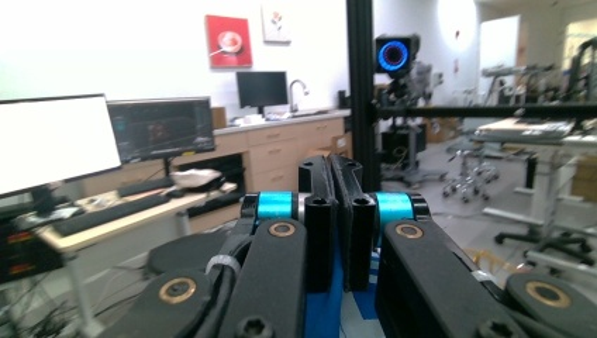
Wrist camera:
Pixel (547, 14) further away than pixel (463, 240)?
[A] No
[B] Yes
[B] Yes
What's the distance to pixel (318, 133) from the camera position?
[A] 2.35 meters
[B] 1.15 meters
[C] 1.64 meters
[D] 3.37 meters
[D] 3.37 meters
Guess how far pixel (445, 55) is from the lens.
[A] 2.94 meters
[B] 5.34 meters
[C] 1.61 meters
[B] 5.34 meters
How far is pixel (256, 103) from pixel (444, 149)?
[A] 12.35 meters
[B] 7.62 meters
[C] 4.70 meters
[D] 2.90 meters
[D] 2.90 meters
